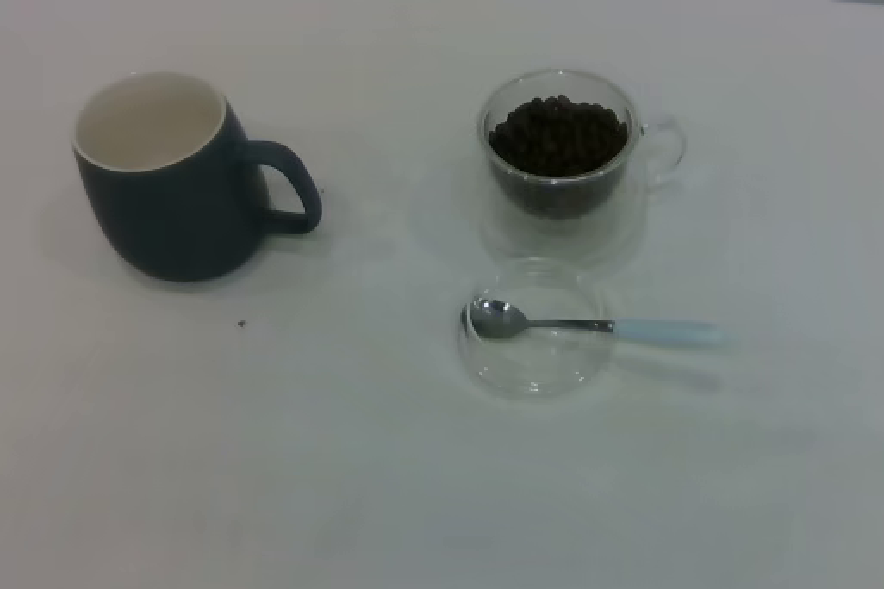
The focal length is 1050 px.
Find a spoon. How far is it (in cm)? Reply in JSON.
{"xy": [495, 319], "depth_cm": 56.8}
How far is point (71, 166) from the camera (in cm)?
62.8
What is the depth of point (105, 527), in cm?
50.6
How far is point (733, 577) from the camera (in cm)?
49.0
